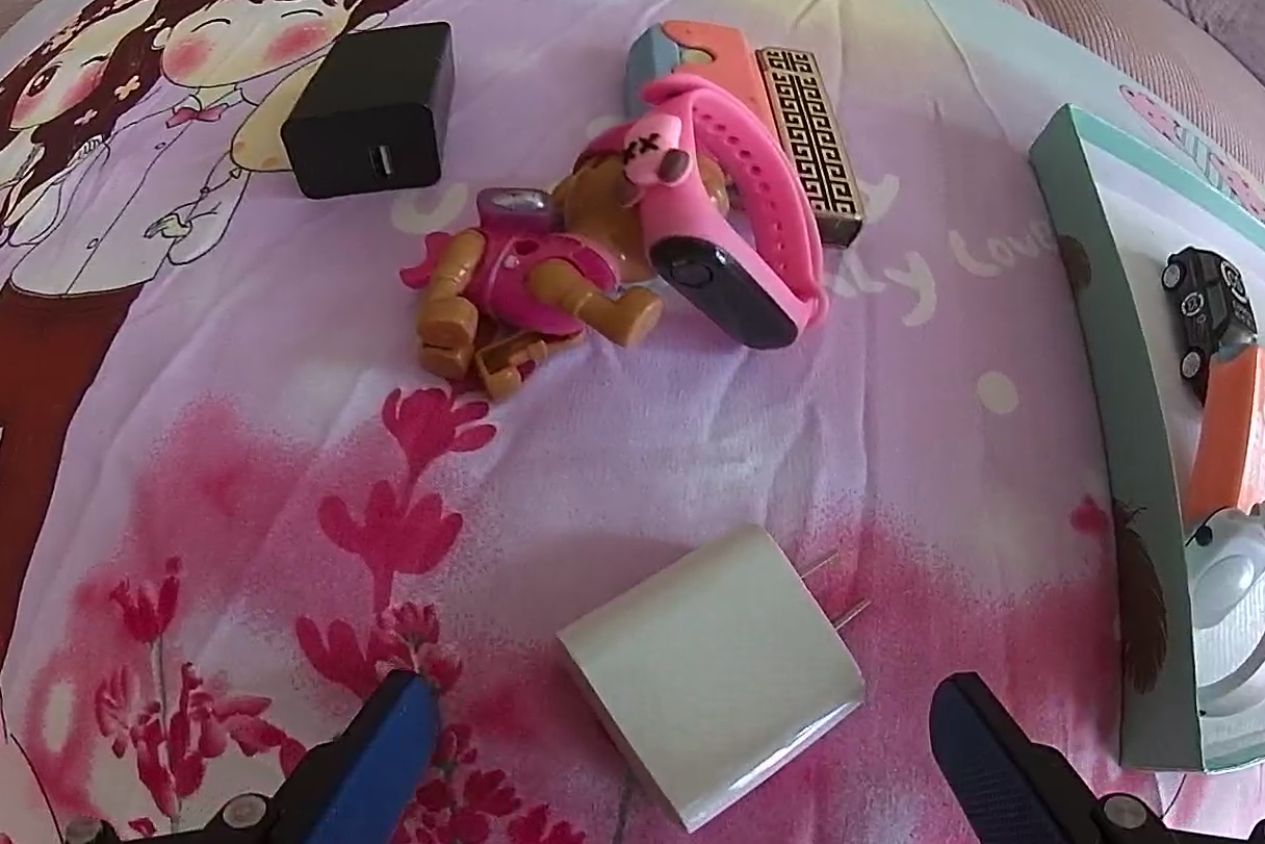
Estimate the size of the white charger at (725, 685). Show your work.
Actual span: about 3.9 cm
Edges: (652, 577), (780, 766)
Span in pixels = sqrt((780 - 652)^2 + (766 - 577)^2) = 228 px
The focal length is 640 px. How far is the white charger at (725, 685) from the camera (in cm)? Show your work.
Depth = focal length * actual span / span in pixels = 640 * 3.9 / 228 = 10.9 cm
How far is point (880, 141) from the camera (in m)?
0.186
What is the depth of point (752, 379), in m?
0.149
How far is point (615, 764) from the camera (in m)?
0.118
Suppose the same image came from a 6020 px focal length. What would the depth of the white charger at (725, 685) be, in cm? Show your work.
Depth = focal length * actual span / span in pixels = 6020 * 3.9 / 228 = 103.0 cm
